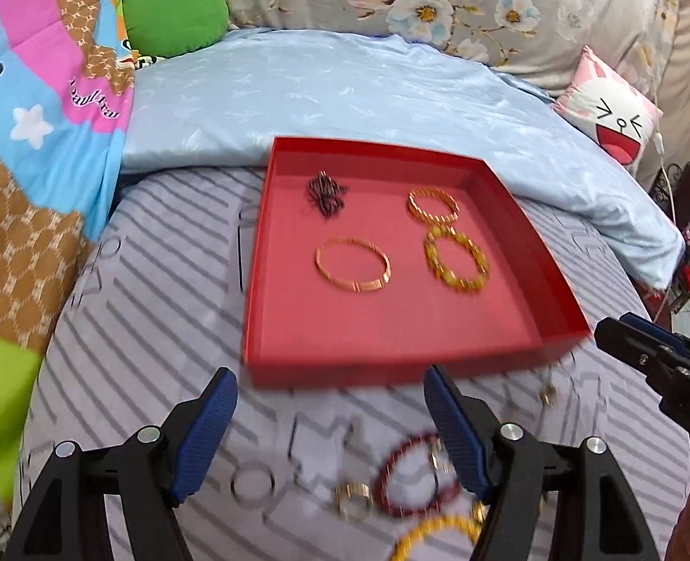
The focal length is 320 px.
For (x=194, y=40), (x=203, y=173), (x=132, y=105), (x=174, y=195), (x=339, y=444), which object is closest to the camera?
(x=339, y=444)

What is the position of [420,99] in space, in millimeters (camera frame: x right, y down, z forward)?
(133, -311, 478)

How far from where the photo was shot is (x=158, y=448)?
0.207ft

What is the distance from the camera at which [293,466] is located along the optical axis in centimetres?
15.8

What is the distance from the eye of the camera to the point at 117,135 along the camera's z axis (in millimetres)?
276

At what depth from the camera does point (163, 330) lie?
0.197 meters

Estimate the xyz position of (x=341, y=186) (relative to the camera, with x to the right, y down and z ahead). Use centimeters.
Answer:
(-0.3, -9.6, 31.9)

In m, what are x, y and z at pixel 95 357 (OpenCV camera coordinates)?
(-0.176, 0.054, 0.170)

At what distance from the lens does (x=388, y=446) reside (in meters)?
0.173

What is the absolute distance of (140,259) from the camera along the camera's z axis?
0.757 ft

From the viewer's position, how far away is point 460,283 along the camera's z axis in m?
0.258

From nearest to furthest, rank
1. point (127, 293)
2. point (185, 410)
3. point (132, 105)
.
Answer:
point (185, 410)
point (127, 293)
point (132, 105)

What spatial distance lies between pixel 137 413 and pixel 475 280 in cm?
27.8

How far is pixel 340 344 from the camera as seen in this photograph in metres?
0.212

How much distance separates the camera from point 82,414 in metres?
0.143

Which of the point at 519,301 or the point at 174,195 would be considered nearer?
the point at 519,301

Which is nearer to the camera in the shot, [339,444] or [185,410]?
[185,410]

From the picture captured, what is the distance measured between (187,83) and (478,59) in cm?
97.6

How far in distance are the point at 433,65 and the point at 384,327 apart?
85.5cm

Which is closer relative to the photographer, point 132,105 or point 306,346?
point 306,346

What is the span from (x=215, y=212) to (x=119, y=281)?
11.1cm

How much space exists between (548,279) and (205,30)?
94.4cm

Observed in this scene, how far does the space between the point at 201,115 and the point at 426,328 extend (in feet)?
1.151
